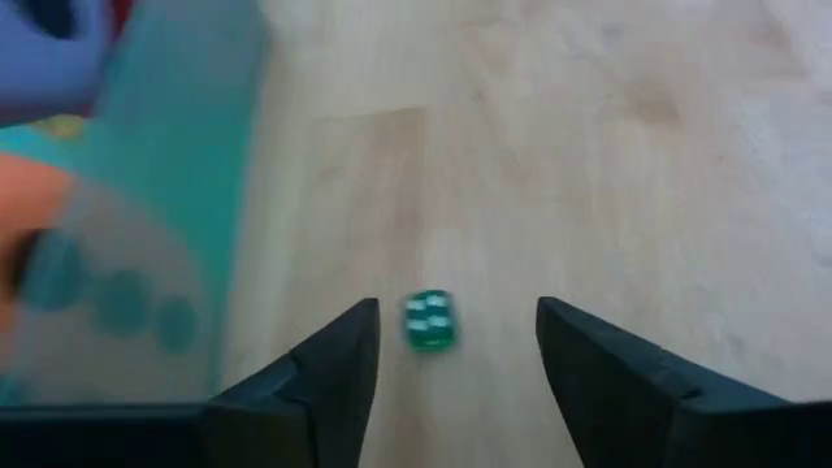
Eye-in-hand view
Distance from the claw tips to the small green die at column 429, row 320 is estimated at 1.4 cm.
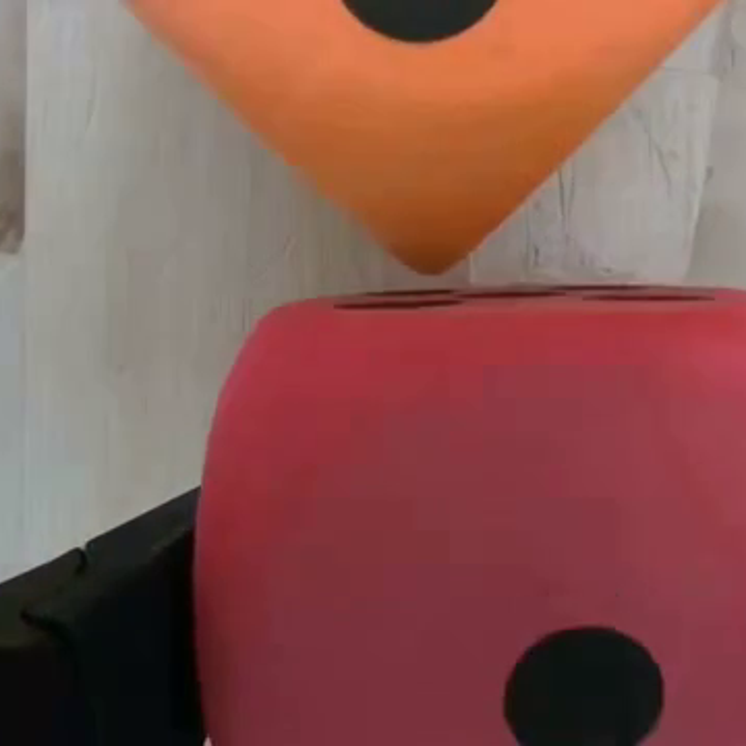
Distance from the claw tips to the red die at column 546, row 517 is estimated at 4.4 cm.
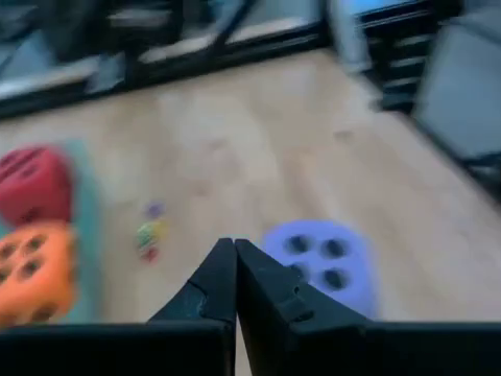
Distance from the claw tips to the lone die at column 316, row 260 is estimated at 14.7 cm.
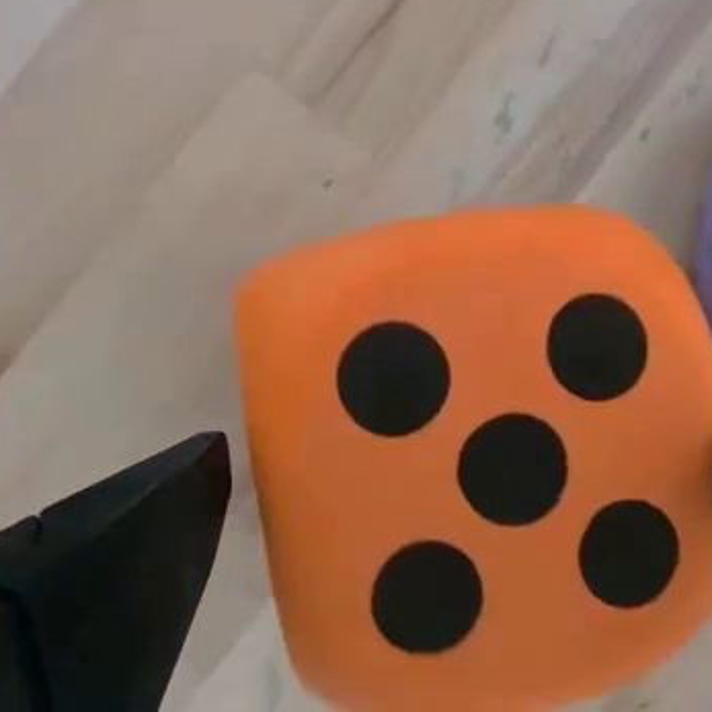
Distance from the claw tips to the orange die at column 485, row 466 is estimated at 0.9 cm.
